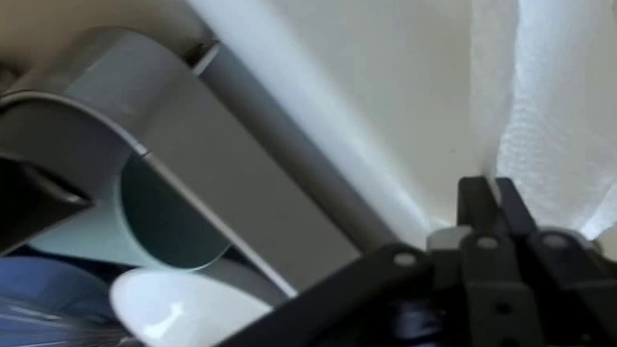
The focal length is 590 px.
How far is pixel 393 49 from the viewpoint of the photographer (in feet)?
1.460

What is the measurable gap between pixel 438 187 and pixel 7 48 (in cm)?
33.4

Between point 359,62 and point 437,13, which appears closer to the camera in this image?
point 359,62

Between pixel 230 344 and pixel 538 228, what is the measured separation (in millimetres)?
73

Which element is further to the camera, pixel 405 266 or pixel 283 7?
pixel 283 7

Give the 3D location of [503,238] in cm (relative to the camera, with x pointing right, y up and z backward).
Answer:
(4.2, -1.4, -12.5)

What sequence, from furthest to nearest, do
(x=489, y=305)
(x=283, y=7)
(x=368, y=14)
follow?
(x=368, y=14), (x=283, y=7), (x=489, y=305)

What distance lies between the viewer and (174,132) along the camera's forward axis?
31.7 cm

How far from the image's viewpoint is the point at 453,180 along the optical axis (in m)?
0.458

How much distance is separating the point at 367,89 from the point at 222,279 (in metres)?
0.162

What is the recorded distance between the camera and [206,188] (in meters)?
0.320

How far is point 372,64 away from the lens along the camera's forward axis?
0.424 meters

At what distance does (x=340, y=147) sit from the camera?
414 millimetres

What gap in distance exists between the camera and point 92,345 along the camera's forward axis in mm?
461

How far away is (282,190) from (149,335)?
0.125m

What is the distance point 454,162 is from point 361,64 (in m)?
0.115

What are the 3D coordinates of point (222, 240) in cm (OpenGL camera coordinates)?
(-4.7, -3.7, -34.0)

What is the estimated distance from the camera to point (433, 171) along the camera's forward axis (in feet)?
1.466

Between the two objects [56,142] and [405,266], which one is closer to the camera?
[405,266]

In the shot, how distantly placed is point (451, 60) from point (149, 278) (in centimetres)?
29.8

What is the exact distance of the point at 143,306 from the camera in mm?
381

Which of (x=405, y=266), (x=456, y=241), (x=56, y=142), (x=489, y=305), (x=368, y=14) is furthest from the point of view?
(x=368, y=14)

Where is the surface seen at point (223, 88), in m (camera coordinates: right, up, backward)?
(-0.054, 0.055, -0.390)
